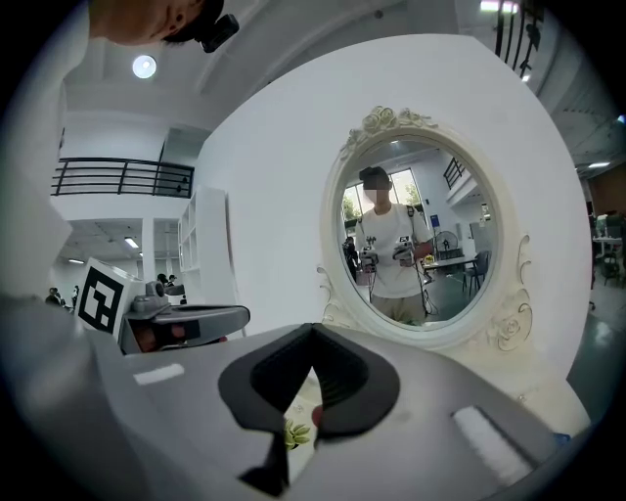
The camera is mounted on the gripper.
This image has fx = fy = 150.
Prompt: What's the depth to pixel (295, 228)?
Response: Around 24.7 in.

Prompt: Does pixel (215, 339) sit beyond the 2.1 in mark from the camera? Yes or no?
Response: Yes.

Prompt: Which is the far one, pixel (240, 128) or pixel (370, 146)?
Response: Pixel (240, 128).

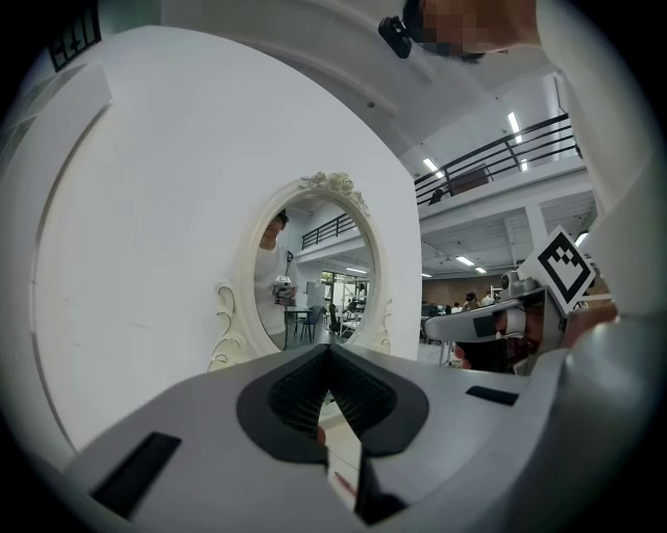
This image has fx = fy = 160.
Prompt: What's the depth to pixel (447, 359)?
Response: Around 104.7 in.

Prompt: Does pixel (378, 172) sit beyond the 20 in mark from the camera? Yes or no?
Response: Yes.

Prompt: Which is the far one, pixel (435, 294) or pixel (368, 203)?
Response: Pixel (435, 294).

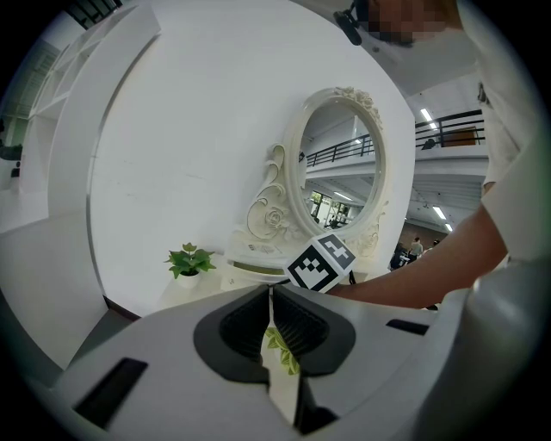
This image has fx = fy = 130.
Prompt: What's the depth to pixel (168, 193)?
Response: Around 16.3 in.

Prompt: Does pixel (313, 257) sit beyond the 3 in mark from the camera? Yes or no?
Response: Yes.

